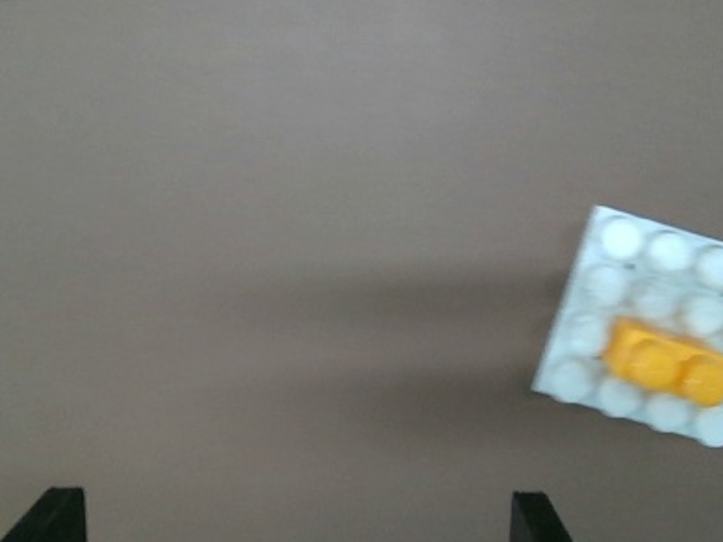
- Straight-line distance, gripper fingertips to the yellow block near [651, 357]?
- around 31.8 cm
